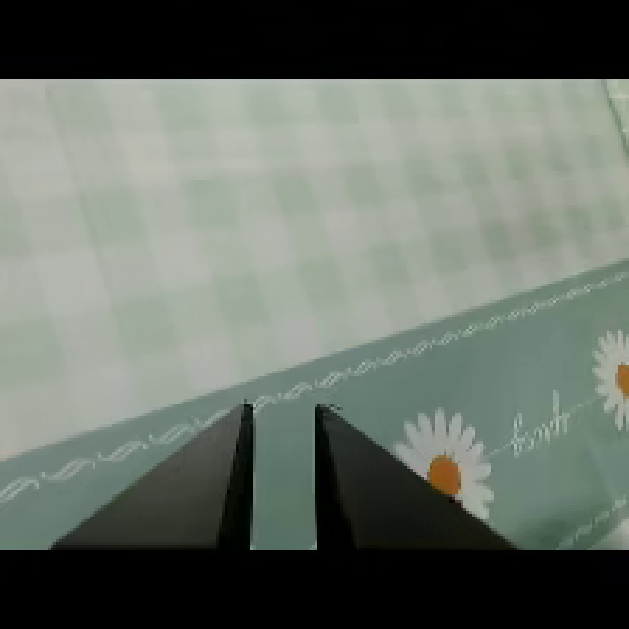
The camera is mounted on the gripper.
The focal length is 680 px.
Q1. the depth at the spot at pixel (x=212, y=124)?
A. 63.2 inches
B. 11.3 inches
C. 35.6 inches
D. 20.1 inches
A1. D

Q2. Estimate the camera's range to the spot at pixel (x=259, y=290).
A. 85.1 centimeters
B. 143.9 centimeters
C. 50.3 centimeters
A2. C

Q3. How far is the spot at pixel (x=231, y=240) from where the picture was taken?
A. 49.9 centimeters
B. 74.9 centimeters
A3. A

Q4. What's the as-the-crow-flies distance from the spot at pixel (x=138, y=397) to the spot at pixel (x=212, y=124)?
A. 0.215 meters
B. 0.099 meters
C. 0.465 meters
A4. A

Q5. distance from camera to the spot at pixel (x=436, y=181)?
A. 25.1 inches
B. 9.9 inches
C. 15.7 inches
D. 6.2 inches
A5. A

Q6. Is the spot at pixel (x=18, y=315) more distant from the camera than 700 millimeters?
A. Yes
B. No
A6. B

